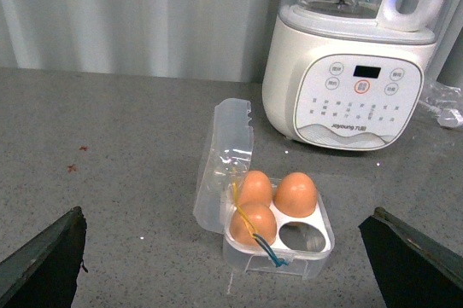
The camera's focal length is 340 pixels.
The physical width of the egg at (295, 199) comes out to 3.8cm.
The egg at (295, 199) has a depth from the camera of 32.1cm.
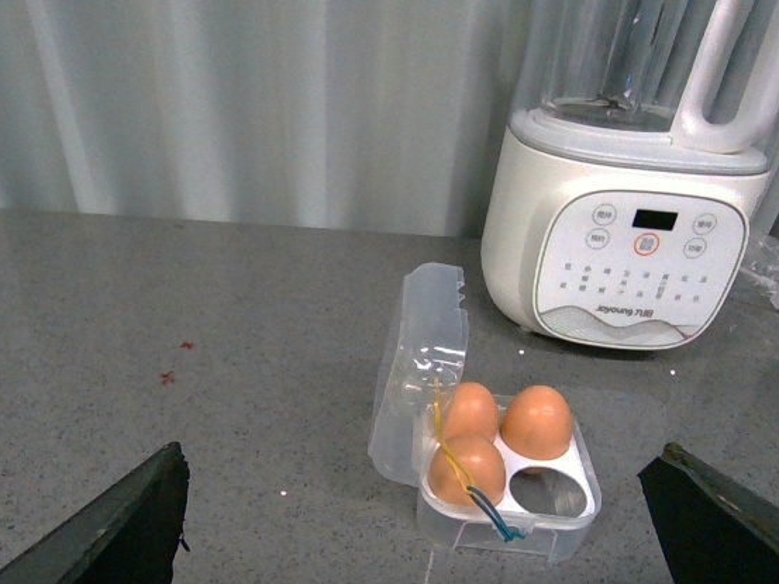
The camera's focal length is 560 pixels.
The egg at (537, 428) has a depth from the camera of 32.1cm.
